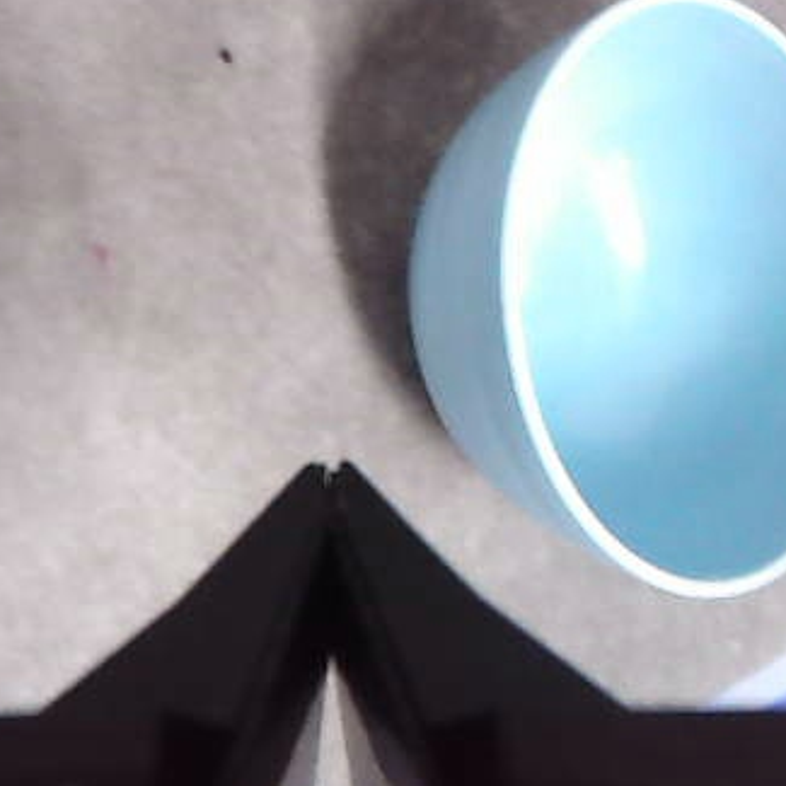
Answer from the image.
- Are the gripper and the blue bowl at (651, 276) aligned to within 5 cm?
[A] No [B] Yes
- A
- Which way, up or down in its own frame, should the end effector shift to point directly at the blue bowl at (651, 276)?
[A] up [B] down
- B
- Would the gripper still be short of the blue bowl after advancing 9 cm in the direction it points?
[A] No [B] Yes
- B
